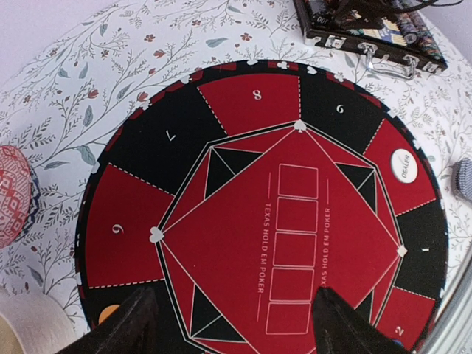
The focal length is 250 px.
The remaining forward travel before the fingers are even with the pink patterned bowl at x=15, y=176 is 0.145 metres.
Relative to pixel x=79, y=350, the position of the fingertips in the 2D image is higher.
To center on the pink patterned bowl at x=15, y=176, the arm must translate left.
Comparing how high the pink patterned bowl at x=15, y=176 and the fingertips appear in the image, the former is higher.
